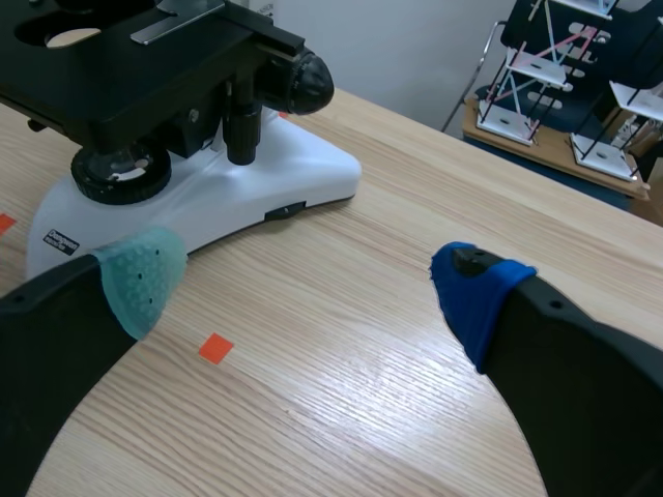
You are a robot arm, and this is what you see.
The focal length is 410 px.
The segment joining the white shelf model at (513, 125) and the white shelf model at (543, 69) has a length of 0.156 metres.
